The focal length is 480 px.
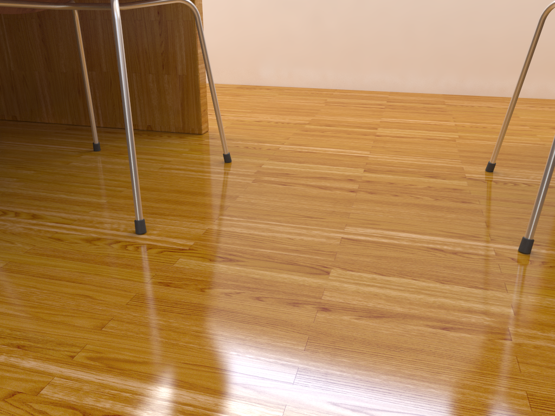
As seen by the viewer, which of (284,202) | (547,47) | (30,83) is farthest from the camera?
(547,47)

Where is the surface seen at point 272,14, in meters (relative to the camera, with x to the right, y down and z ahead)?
(-0.02, -0.87, 2.15)

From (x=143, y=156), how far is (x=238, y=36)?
1228 millimetres

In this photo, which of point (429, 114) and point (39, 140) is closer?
point (39, 140)

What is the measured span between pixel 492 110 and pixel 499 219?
105 centimetres

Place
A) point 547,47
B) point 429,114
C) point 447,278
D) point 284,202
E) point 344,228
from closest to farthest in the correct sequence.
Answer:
point 447,278 < point 344,228 < point 284,202 < point 429,114 < point 547,47

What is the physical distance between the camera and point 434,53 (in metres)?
2.03

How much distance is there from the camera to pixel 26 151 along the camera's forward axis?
1.24 metres

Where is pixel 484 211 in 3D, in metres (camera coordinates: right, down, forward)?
(0.38, 0.01, 0.89)

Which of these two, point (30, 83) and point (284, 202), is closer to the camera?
point (284, 202)

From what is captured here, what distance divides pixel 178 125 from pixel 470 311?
1.04m

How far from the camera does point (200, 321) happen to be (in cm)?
57

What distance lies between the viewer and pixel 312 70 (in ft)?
7.19

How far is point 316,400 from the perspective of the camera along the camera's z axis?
0.46m

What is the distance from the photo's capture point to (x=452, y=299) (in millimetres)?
621

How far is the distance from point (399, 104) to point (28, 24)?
50.9 inches

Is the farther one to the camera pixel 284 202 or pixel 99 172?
pixel 99 172

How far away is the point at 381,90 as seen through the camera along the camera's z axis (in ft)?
7.04

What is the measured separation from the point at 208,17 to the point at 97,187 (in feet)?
4.88

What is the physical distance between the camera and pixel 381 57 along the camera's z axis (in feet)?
6.87

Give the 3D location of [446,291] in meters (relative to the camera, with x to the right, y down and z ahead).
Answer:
(0.23, 0.11, 0.64)

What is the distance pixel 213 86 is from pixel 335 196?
0.37 metres

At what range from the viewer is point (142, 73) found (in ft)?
4.54
